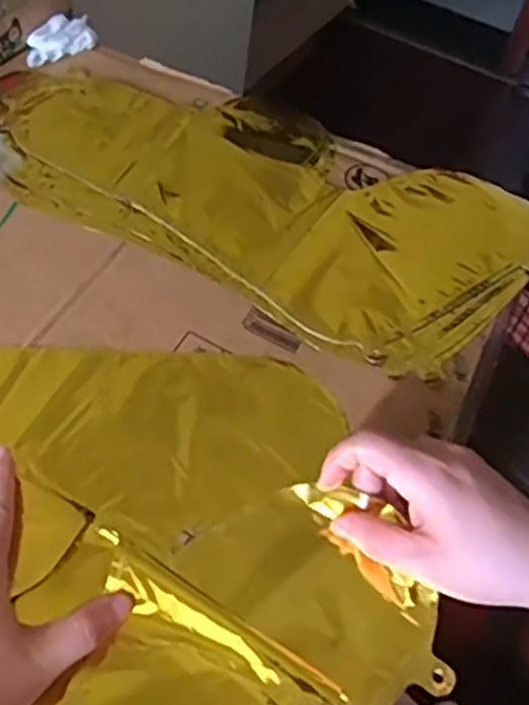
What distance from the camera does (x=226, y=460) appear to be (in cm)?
43.3

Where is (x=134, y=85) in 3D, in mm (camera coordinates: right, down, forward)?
(-114, -235, 635)

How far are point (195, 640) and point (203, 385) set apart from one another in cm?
14.1

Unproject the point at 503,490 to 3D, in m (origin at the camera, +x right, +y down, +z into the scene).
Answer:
(0.116, 0.065, 0.387)

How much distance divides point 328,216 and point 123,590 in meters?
0.299

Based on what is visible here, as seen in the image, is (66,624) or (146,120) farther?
(146,120)

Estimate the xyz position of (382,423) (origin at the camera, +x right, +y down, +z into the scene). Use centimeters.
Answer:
(7.0, 4.0, 46.9)

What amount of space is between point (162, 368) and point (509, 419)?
1.408ft

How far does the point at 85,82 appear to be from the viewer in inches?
24.64

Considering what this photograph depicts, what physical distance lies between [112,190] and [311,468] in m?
0.258

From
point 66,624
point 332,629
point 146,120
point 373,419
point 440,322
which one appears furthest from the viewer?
point 146,120

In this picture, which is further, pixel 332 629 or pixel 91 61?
pixel 91 61

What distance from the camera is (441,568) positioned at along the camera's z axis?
0.376 m

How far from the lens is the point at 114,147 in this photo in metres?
0.578

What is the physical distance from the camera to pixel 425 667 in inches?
15.36

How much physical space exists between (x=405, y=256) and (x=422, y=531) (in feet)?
0.747

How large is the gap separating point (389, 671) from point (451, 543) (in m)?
0.070

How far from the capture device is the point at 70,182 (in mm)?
548

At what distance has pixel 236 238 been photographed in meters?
0.536

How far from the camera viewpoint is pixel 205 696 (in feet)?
1.202

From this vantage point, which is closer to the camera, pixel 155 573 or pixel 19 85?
pixel 155 573

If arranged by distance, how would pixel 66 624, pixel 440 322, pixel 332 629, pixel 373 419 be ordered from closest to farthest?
1. pixel 66 624
2. pixel 332 629
3. pixel 373 419
4. pixel 440 322

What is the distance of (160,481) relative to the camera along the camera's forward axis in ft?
1.386
